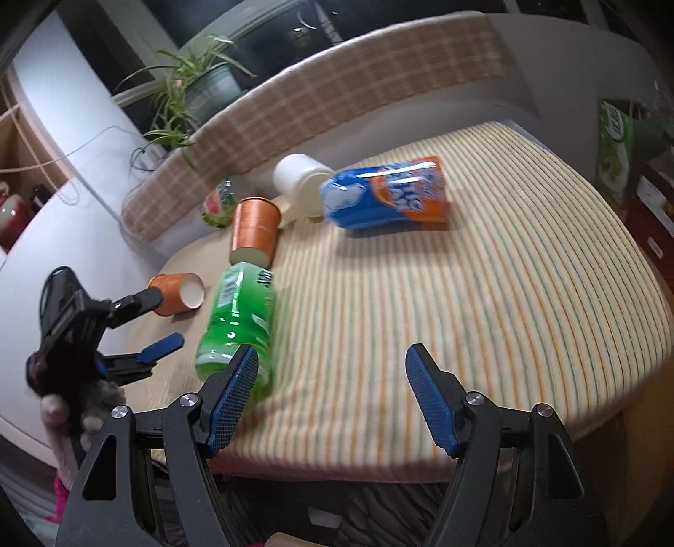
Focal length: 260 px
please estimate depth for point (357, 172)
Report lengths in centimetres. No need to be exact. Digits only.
24
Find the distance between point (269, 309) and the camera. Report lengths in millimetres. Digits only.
245
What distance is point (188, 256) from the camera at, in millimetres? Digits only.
514
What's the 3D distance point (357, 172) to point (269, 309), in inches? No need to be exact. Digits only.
6
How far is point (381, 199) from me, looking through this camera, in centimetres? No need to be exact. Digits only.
23
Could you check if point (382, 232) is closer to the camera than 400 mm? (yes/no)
Yes
